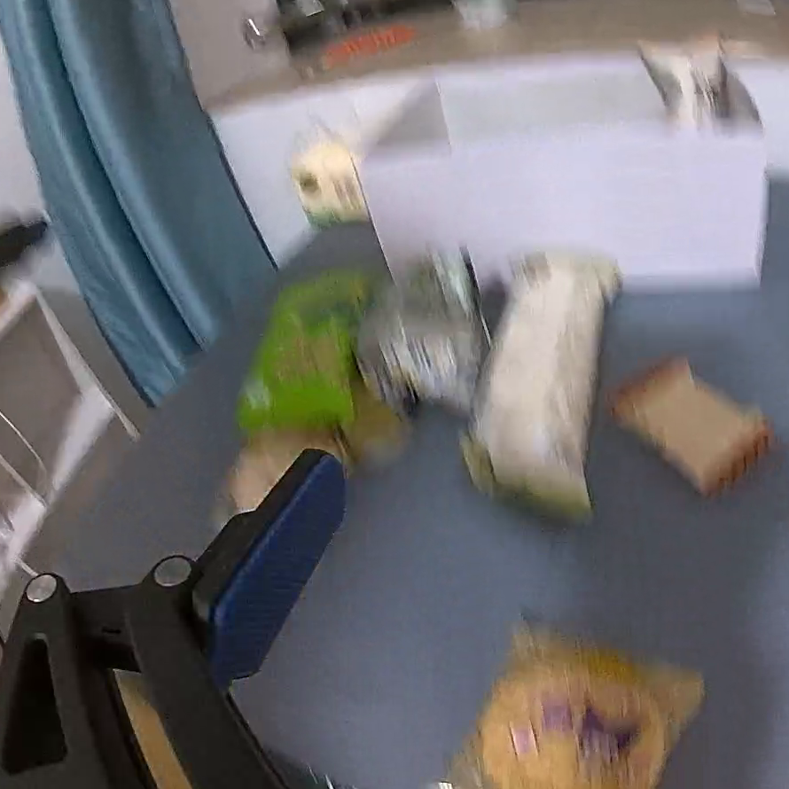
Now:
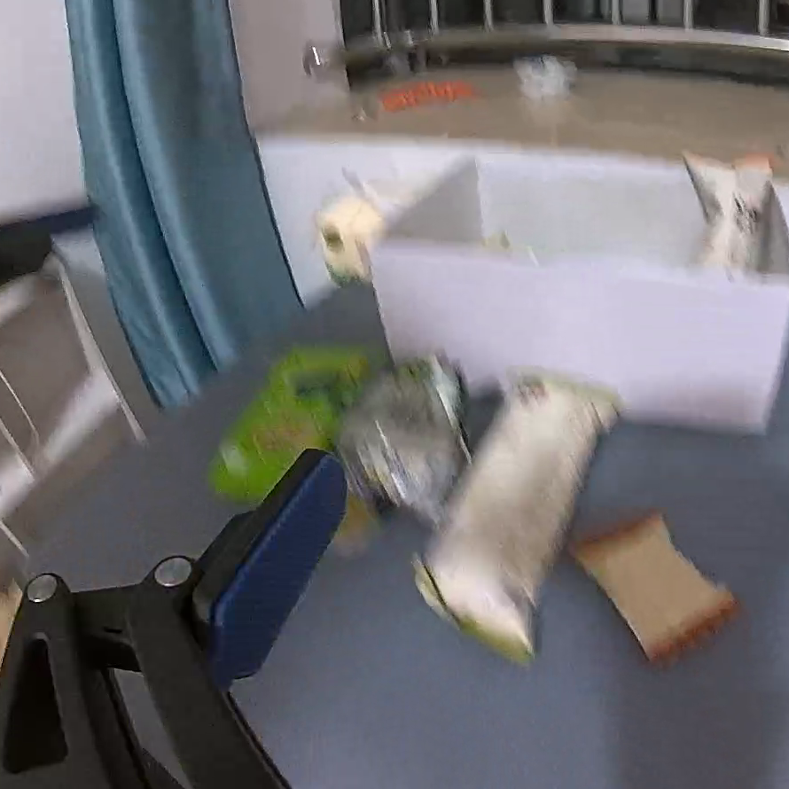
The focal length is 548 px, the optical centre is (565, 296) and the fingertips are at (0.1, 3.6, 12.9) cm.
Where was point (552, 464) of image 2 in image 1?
[569, 332]
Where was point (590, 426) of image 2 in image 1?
[597, 293]
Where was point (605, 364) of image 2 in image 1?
[601, 235]
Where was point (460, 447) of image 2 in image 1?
[480, 329]
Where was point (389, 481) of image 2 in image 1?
[416, 376]
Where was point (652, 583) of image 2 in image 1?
[690, 418]
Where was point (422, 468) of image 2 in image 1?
[446, 355]
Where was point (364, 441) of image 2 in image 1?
[387, 337]
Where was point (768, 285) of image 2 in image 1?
[738, 137]
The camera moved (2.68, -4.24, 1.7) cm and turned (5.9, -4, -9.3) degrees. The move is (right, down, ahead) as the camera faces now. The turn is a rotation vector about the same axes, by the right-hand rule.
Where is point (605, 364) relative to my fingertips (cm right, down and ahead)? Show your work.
In image 1: (601, 235)
Lens distortion: small
With the camera's turn undone = (601, 235) rotated by (-5.9, 4, 9.3) degrees = (644, 301)
Parallax in y = 301 − 364 = -63 px
Pixels from centre = 301 − 296 = 5 px
Depth = (focal length × move down − pixels from centre × move ahead) ÷ parallax = (548 × (-4.24) − 5 × 1.7) ÷ (-63) = (-2323.52 − 8.5) ÷ (-63) = -2332.02 ÷ (-63) = 37.0 cm
Right of the camera = (x − centre x) × depth ÷ focal length = (605 − 565) × 37.0 ÷ 548 = 2.7 cm
Down from the camera = (y − centre y) × depth ÷ focal length = (364 − 296) × 37.0 ÷ 548 = 4.6 cm
Offset = (right, down, depth) − fingertips = (2.7, 4.6, 37.0) − (0.1, 3.6, 12.9) = (2.6, 1.0, 24.1) cm
Would closing now pinch that exact spot? no
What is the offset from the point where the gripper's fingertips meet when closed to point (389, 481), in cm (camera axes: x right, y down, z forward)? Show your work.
In image 1: (416, 376)
Lens distortion: too large to triangulate
Depth by eye ≈ 29.2 cm
Right of the camera ≈ -10.2 cm
Down from the camera ≈ 10.7 cm
Offset = (right, down, depth) − fingertips = (-10.2, 10.7, 29.2) − (0.1, 3.6, 12.9) = (-10.3, 7.1, 16.3) cm
Would closing now pinch that exact spot? no
